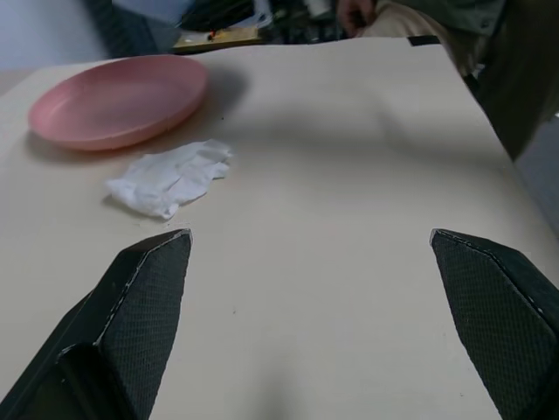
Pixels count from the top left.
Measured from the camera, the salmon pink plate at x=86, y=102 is 0.422 metres away.
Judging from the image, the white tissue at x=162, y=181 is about 0.096 metres long.
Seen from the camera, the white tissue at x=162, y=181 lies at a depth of 0.283 metres.
